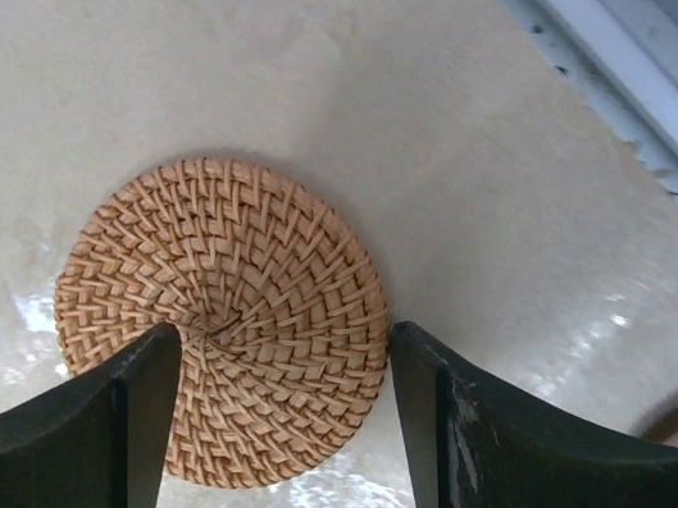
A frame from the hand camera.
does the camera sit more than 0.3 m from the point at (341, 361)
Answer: Nope
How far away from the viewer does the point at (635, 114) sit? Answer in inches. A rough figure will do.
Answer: About 6 in from the camera.
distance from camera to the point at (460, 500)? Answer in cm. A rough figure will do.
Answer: It's 9 cm away.
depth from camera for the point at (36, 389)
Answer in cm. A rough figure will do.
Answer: About 17 cm from the camera.
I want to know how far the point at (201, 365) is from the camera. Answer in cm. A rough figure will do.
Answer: About 16 cm from the camera.
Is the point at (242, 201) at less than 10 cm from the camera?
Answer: Nope
